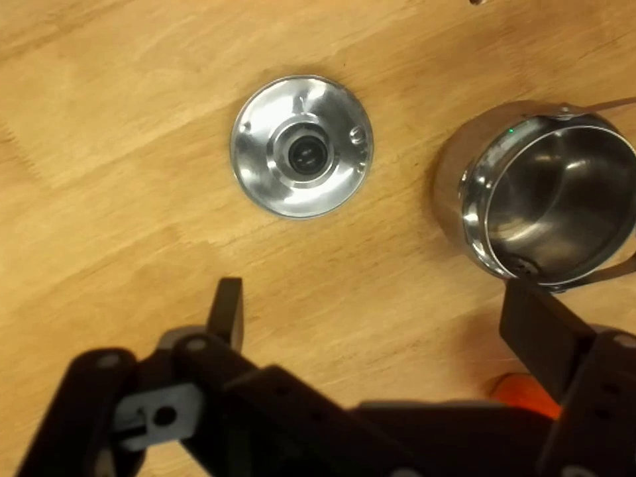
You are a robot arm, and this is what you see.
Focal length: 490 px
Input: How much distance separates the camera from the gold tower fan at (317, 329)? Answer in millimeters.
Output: This photo doesn't show any gold tower fan.
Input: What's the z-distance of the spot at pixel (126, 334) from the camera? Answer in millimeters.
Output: ~364 mm
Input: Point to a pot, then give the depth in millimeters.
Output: (566, 199), 350 mm
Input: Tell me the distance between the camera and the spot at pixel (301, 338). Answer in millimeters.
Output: ~387 mm
